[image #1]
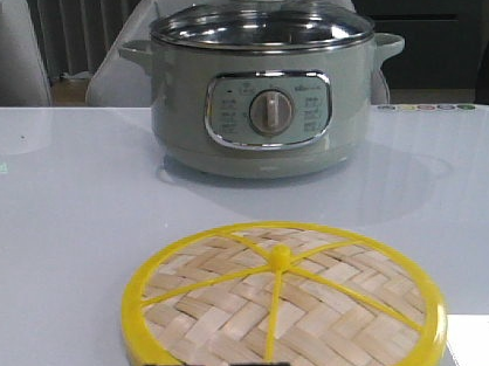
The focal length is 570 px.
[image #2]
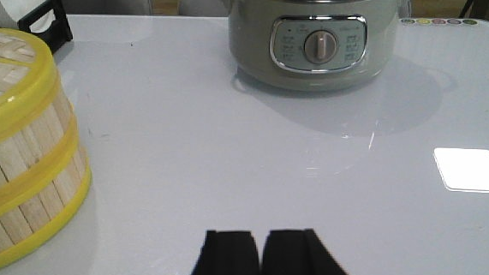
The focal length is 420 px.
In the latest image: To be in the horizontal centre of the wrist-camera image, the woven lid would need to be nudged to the right.
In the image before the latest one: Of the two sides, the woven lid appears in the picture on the right.
